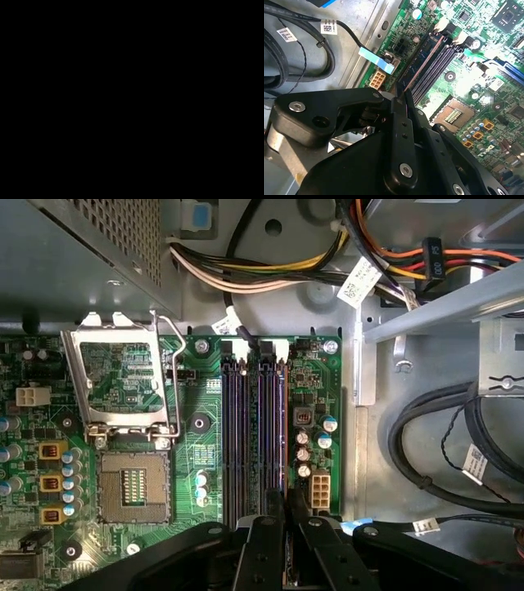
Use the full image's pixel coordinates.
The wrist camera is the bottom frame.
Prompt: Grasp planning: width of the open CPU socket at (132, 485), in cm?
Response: I'd put it at 4 cm.

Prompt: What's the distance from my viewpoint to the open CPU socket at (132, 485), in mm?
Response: It's about 184 mm away.

